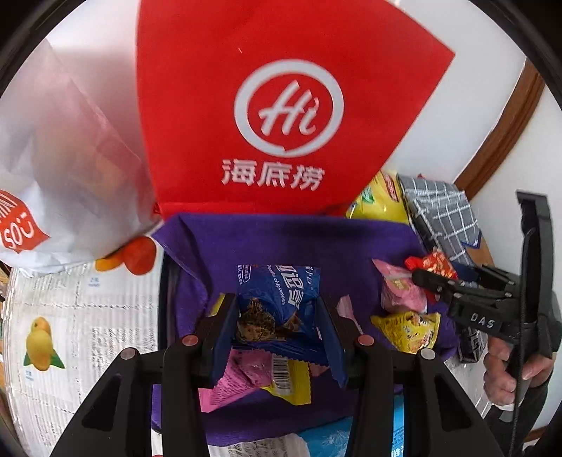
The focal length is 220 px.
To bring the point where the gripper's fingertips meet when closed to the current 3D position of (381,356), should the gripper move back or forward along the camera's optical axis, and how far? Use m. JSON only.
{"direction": "back", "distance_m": 0.067}

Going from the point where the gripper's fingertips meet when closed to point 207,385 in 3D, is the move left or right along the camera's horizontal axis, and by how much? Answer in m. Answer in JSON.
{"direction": "left", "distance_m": 0.024}

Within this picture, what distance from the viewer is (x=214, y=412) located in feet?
0.430

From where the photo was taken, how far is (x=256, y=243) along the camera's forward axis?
23.9 cm

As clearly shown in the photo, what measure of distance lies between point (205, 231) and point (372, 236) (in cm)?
21.4

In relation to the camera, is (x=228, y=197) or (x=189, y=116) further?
(x=228, y=197)

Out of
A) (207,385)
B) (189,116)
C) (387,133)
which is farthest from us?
(387,133)

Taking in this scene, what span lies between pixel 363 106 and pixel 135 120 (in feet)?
0.809

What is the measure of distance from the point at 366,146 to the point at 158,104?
0.582 feet

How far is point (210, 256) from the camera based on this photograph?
0.221 m

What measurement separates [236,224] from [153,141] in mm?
120

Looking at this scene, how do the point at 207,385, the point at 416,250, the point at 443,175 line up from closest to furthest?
the point at 207,385 → the point at 416,250 → the point at 443,175

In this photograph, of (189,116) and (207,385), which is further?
(189,116)

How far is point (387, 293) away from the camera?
0.654 feet

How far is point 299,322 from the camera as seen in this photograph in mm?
110

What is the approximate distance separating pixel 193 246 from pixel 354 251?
197mm

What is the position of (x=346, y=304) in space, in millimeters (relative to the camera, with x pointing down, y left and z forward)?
(59, -68, 199)

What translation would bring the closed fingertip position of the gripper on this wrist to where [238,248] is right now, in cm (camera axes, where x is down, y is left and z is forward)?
(-3.0, 4.2, 10.2)

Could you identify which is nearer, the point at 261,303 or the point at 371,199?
the point at 261,303

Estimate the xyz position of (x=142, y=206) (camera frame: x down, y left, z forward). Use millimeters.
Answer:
(-42, 151, 205)

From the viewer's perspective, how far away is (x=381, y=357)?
0.205 ft

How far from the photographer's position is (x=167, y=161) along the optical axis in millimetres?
155

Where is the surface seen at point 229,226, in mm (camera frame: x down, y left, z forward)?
(-18, 50, 222)

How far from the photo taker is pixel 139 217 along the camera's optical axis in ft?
0.675

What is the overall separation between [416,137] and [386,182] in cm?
12.7

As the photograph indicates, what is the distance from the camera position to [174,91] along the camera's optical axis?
0.106 metres

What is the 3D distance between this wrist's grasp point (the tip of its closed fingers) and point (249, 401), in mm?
105
